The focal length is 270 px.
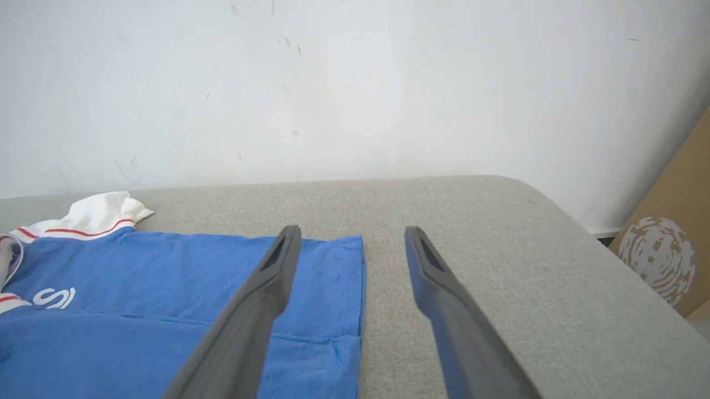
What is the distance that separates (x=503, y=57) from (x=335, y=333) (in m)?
0.546

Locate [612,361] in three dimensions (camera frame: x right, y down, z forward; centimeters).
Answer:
(22.7, 14.3, 22.6)

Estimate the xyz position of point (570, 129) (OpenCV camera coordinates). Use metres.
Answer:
(0.481, -0.153, 0.591)

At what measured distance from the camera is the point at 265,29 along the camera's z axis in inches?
17.85

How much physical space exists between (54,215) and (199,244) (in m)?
0.277

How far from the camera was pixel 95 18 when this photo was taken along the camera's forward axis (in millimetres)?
423

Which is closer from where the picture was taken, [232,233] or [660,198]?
[232,233]

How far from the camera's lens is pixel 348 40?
0.472 metres

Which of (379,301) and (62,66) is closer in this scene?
(379,301)

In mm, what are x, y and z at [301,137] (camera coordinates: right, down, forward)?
(-108, -127, 573)

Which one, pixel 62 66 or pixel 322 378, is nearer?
pixel 322 378

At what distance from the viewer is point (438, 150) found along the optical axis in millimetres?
608

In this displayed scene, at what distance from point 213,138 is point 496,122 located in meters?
0.592

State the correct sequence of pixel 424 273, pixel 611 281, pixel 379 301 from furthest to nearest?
pixel 611 281 > pixel 379 301 > pixel 424 273

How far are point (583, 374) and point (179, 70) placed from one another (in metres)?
0.680

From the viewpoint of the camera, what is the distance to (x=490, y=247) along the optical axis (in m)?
0.331

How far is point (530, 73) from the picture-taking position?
0.517 metres

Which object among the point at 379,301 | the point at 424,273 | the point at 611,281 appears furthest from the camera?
the point at 611,281

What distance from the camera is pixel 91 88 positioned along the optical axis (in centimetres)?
48.6

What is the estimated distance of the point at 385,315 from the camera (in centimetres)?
25.4

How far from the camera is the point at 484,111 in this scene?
0.558 m

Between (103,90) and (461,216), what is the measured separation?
0.663 m

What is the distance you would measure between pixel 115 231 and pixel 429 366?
0.386 meters
